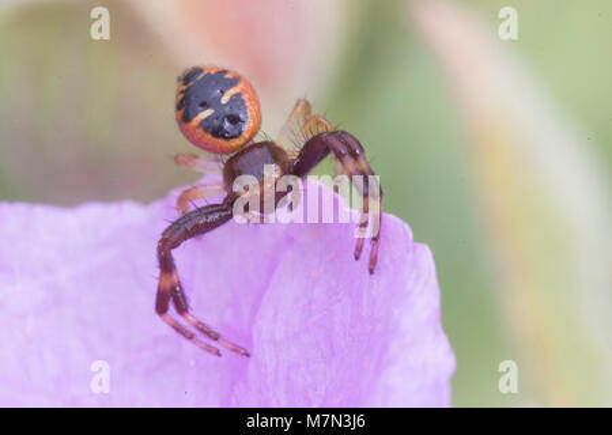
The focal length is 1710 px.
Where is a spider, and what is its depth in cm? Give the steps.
Position in the image: (231, 135)
Endpoints: (169, 322), (299, 99)
Apparent size = sqrt((299 - 169)^2 + (322 - 99)^2) = 258 px
Physical size: about 1.0 cm
Depth = focal length * physical size / apparent size = 1710 * 1.0 / 258 = 6.6 cm
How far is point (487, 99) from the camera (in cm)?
6.1
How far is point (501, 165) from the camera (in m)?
0.061
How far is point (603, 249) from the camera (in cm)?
6.0
